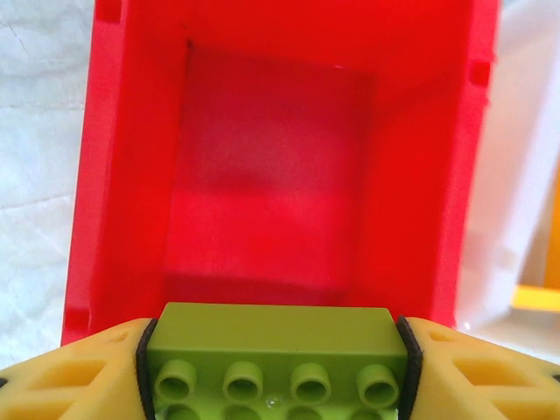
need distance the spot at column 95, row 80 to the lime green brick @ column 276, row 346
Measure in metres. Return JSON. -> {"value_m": 0.09}
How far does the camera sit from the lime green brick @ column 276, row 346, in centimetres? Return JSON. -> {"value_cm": 8}
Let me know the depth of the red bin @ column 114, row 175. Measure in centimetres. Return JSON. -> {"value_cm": 10}
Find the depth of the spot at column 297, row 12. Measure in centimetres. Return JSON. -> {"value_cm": 13}
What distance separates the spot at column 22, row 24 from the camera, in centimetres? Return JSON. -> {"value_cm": 16}
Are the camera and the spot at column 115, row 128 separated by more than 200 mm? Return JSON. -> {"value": false}
